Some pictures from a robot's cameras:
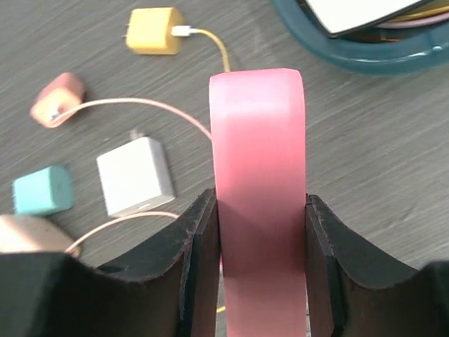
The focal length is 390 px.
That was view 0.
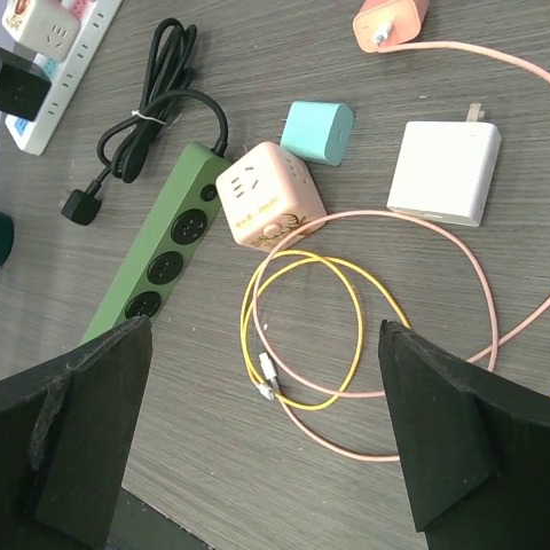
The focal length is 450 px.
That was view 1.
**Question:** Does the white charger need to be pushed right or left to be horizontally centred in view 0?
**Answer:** Right

